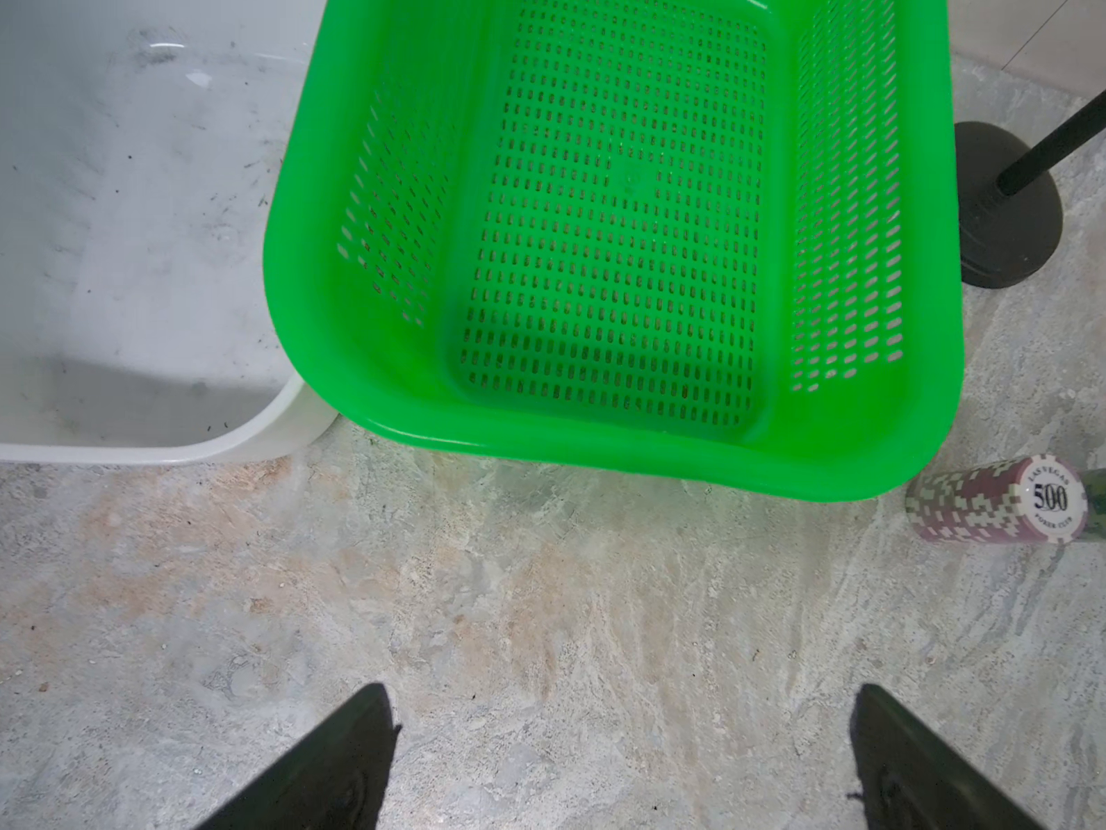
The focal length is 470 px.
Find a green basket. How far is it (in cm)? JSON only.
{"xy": [614, 237], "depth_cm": 28.3}
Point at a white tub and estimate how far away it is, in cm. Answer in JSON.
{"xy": [132, 101], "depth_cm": 25.2}
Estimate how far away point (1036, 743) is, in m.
0.269
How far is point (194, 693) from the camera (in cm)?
21.5
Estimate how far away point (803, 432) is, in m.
0.250
